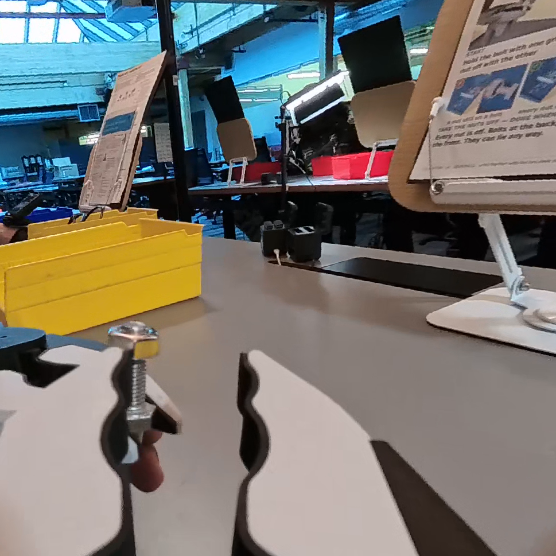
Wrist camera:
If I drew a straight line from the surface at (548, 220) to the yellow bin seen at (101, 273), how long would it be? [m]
2.005 metres
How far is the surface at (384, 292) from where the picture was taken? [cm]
67.0 centimetres
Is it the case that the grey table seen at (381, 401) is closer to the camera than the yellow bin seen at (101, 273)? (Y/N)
Y
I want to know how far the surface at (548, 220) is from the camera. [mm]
2142 millimetres
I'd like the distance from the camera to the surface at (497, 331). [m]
0.503 metres
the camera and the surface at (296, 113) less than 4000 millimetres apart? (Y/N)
Y
